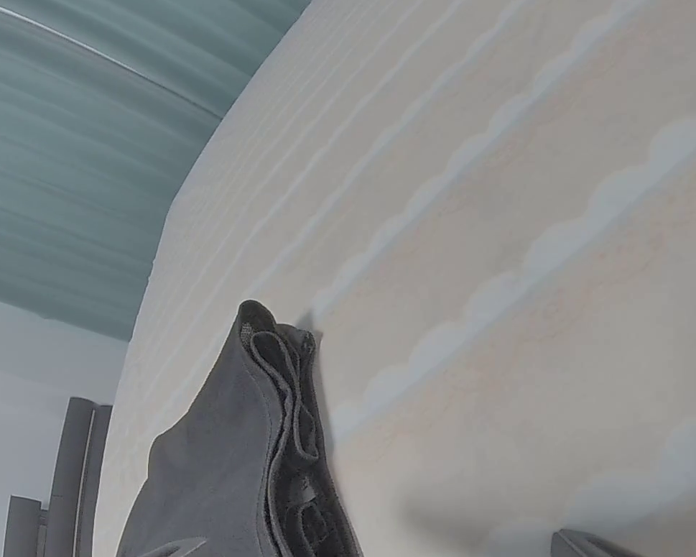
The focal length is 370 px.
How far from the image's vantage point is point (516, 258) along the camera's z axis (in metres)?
0.125

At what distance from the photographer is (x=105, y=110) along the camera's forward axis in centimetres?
137.8

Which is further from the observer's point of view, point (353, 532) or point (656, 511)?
point (353, 532)

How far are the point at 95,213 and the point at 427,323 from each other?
6.648 ft

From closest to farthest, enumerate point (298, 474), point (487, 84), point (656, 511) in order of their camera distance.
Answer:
point (656, 511), point (298, 474), point (487, 84)

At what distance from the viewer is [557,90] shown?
14.2 centimetres

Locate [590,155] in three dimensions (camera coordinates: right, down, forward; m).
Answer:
(0.085, -0.047, 0.118)

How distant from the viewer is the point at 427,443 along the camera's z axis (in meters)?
0.119

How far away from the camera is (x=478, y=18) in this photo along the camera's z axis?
0.219 meters

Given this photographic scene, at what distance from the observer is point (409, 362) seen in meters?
0.142

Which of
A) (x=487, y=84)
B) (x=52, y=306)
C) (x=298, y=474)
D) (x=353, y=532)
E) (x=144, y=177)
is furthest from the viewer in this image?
(x=52, y=306)

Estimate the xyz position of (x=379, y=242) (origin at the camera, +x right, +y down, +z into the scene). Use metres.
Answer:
(0.016, -0.018, 0.191)

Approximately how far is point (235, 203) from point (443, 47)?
12.81 inches

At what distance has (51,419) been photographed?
185.6cm

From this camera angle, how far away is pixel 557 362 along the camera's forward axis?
9.8cm

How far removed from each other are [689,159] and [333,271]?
0.172m

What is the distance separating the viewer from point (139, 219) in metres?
1.753

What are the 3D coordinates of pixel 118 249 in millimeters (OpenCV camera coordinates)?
(-1212, -195, 1833)

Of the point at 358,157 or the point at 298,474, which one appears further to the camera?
the point at 358,157

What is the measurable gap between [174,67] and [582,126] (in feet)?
5.347

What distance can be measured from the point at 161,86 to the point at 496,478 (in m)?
1.727

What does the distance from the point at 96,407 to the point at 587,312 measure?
2485mm

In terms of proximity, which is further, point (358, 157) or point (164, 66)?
point (164, 66)
